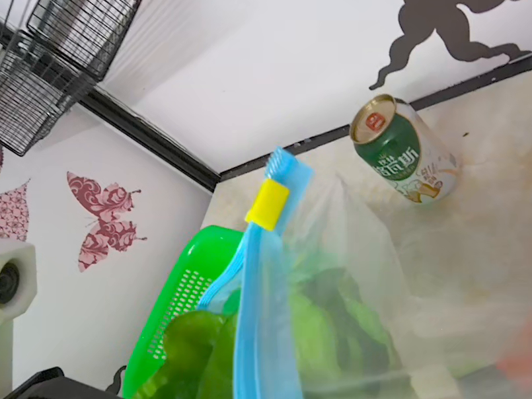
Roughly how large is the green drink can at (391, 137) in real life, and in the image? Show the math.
Physical size ≈ 12.1 cm
Opposite edges: (362, 108), (447, 193)
Size in pixels = √((447 - 362)² + (193 - 108)²) = 120 px
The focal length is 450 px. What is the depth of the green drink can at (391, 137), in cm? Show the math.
Depth = focal length · physical size / size in pixels = 450 · 12.1 / 120 = 45.4 cm
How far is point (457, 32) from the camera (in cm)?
51.2
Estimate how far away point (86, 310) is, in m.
0.824
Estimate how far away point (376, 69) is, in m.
0.598
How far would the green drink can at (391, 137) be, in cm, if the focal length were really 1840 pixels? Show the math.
Depth = focal length · physical size / size in pixels = 1840 · 12.1 / 120 = 185.5 cm
